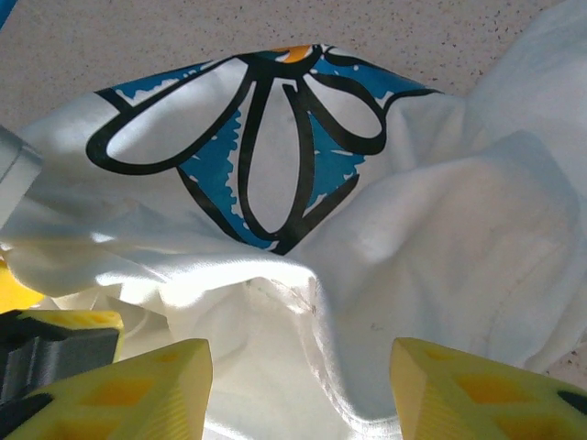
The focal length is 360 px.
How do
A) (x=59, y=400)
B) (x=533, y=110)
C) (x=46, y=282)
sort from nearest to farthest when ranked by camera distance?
(x=59, y=400)
(x=46, y=282)
(x=533, y=110)

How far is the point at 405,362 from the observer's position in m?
0.082

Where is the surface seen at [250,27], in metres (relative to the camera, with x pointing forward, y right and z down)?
(0.347, -0.043, -0.191)

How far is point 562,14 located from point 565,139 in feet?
0.325

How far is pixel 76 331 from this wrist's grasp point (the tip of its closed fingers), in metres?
0.095

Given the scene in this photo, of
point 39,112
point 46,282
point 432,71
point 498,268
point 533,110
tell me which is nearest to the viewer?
point 46,282

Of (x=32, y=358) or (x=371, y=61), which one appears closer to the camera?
(x=32, y=358)

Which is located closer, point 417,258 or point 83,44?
point 417,258

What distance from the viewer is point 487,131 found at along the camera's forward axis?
227 millimetres

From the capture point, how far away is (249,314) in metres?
0.195

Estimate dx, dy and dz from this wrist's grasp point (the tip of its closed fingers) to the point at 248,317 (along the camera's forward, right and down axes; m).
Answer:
(0.102, -0.027, 0.017)

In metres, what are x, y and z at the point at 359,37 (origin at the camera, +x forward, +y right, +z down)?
(0.298, 0.054, -0.156)

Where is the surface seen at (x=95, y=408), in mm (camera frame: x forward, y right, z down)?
(60, -34, 31)

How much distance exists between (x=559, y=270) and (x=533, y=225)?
26 millimetres

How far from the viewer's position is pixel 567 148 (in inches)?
8.36

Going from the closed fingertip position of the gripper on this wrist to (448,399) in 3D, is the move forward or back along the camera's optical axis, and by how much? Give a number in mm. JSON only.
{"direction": "back", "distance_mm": 32}

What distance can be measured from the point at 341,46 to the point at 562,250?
22.4cm

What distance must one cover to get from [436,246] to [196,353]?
0.157 m

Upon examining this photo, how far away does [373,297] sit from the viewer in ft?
0.628

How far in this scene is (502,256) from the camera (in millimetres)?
196

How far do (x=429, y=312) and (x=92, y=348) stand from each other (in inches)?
6.27

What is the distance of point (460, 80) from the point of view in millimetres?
254

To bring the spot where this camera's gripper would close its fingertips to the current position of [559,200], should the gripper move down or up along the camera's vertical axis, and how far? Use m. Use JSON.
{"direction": "up", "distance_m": 0.047}

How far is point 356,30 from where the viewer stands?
0.300 metres

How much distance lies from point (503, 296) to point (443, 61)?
0.175m

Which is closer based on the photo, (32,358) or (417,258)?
(32,358)

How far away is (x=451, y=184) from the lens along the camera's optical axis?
20.0cm
